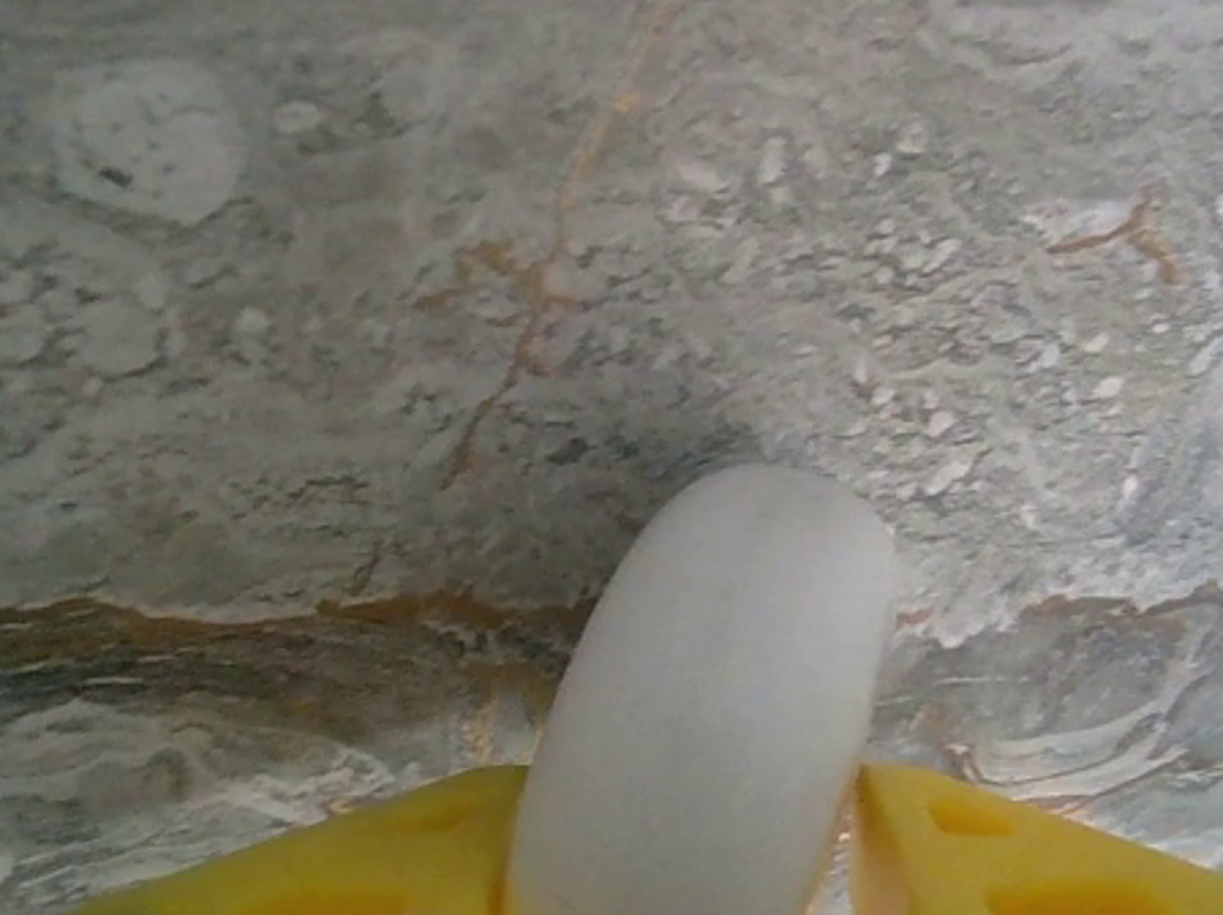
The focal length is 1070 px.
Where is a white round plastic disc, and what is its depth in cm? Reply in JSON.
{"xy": [712, 750], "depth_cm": 6.8}
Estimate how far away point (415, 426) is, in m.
0.083
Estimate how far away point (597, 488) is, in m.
0.094
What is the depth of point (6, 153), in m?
0.061
